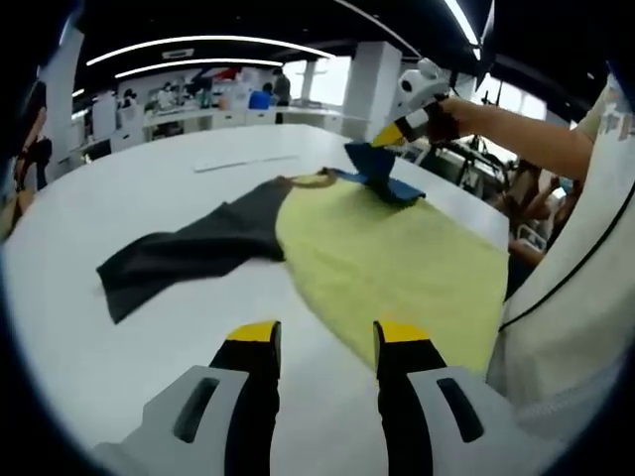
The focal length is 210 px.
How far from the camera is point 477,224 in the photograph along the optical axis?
404mm

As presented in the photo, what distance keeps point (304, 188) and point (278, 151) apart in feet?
0.900

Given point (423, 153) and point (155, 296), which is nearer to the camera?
point (155, 296)

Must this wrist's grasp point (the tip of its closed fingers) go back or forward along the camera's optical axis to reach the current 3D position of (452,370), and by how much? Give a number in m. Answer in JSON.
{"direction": "back", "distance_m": 0.069}

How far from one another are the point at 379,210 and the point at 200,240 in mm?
282

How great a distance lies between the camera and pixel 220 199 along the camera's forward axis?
312 millimetres

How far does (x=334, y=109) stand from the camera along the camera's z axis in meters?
4.317

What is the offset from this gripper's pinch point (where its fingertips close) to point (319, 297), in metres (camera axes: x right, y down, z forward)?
(-0.004, 0.011, 0.069)

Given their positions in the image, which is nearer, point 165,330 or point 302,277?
point 165,330

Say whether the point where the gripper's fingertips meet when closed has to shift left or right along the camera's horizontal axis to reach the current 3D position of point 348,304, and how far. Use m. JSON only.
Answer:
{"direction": "right", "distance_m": 0.023}

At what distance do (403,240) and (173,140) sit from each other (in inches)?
36.95

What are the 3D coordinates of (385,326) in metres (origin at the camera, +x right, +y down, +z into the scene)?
(0.029, 0.046, 0.094)

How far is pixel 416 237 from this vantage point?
1.015ft

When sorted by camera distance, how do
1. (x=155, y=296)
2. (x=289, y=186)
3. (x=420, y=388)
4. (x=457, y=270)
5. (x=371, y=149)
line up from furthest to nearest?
(x=289, y=186) > (x=371, y=149) > (x=457, y=270) > (x=155, y=296) > (x=420, y=388)

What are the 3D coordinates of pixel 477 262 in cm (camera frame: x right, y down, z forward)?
(24.6, 4.7, 27.7)

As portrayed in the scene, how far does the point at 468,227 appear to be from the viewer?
377 mm

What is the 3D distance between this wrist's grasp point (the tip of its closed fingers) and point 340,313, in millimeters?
64

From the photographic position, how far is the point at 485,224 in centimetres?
41.5

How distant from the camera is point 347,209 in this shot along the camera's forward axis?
1.115 feet

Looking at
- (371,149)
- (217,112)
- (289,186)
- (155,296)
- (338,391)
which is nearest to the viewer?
(338,391)

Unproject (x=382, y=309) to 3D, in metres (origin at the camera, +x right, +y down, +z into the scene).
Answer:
(0.054, 0.075, 0.191)

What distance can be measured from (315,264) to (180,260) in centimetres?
15.1

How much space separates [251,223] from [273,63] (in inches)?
265.44

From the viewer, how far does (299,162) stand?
51.6 cm

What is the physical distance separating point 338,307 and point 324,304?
0.013 m

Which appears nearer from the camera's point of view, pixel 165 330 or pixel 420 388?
pixel 420 388

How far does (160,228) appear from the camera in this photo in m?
0.229
